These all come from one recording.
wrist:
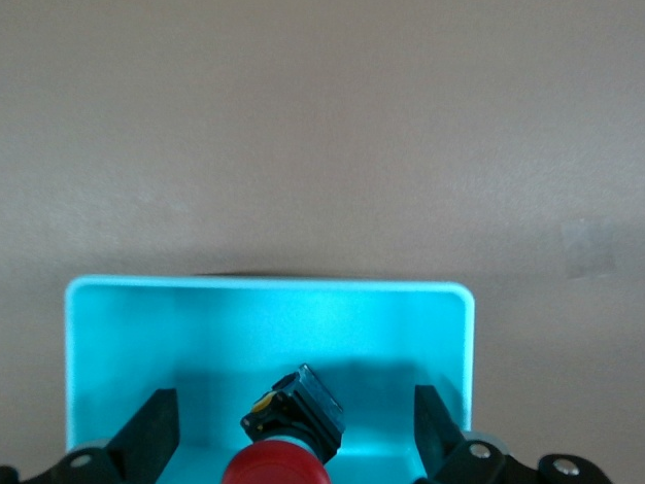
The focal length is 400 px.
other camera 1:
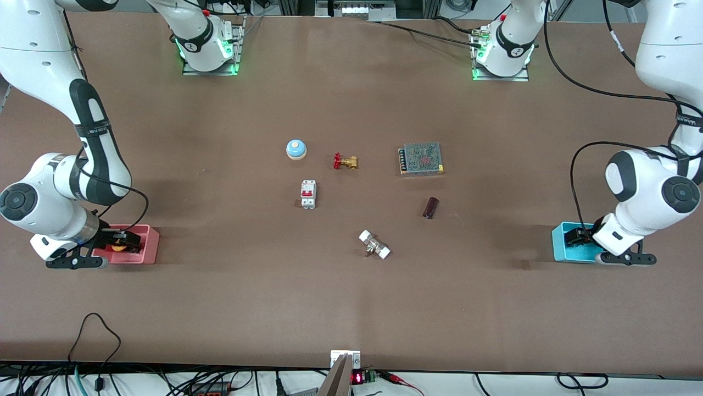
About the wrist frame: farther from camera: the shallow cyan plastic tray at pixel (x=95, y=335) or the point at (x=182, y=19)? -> point at (x=182, y=19)
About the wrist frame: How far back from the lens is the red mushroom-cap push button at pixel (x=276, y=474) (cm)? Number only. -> 12.8
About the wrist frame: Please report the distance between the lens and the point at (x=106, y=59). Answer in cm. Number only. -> 20.7
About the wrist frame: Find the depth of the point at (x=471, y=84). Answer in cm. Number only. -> 19.8
